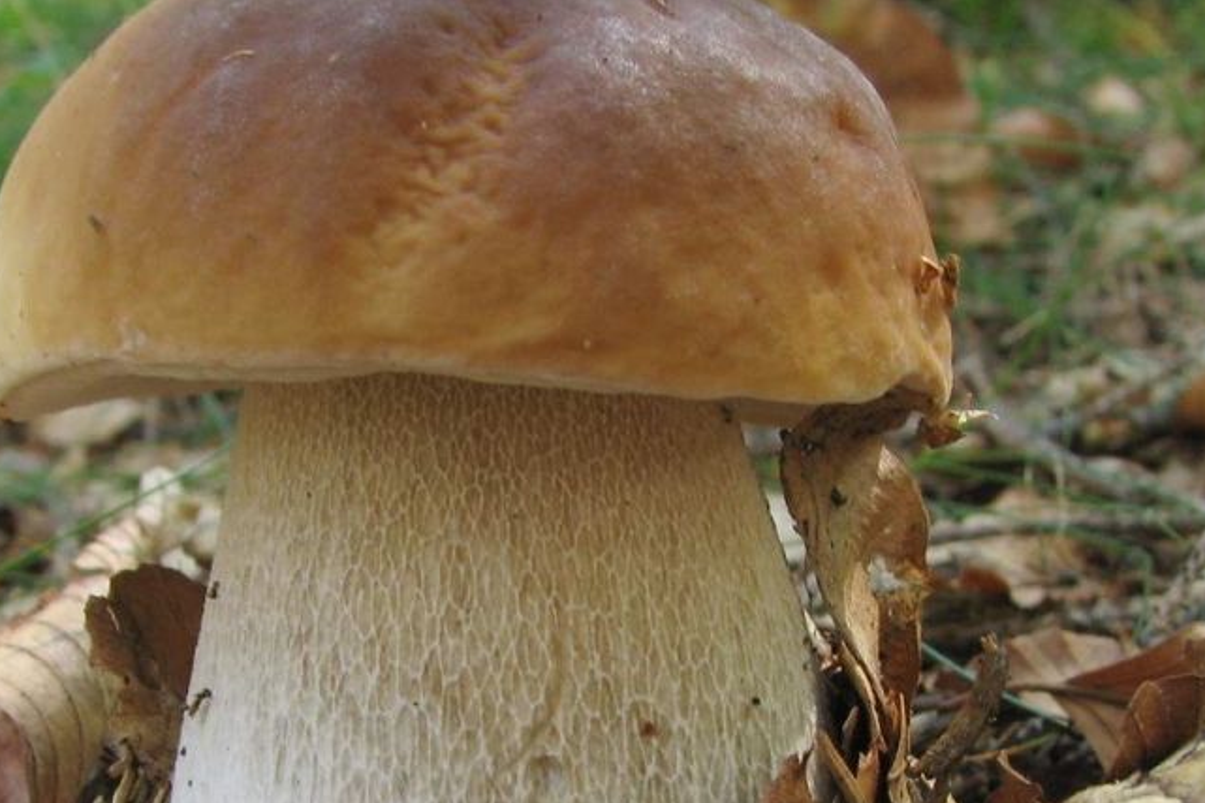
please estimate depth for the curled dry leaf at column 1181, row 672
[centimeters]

20.4

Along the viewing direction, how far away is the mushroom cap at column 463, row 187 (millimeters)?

153

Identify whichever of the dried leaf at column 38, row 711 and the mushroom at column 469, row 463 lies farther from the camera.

dried leaf

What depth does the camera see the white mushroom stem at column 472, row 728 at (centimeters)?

18.0

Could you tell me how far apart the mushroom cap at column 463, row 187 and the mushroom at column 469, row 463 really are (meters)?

0.034

